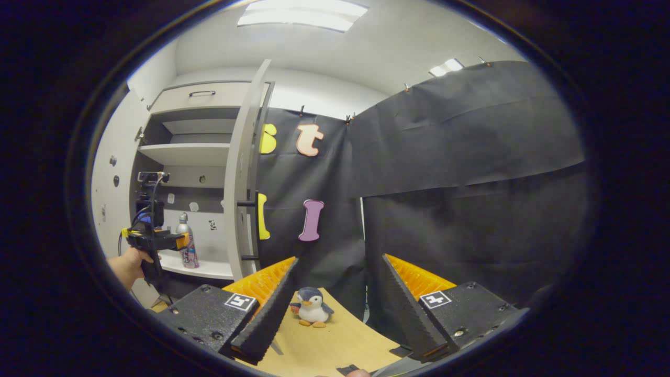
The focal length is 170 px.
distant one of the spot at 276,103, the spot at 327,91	spot at 327,91
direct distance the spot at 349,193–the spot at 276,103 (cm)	91.1
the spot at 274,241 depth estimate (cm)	83.1
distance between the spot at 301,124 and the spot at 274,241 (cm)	84.8
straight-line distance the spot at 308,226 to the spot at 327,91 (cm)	132.3
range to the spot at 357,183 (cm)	100.9
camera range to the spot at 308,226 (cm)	92.2
